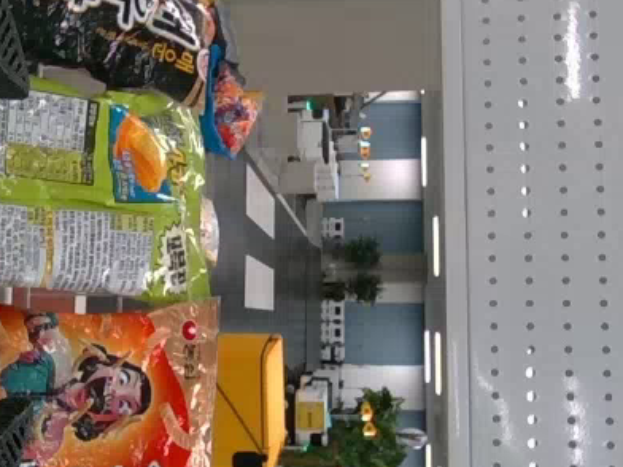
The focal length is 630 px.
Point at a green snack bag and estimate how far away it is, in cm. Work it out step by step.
Location: (58, 189)
Opposite edges: (36, 80), (40, 287)
Apparent span = sqrt((40 - 36)**2 + (287 - 80)**2) = 207 px
Real span ~ 13.3 cm
Distance from the camera = focal length * real span / apparent span = 630 * 13.3 / 207 = 40.5 cm
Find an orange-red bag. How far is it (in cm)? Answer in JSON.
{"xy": [121, 383], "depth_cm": 42.2}
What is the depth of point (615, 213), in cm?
41.7
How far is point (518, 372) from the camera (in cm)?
41.6
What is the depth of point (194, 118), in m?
0.50
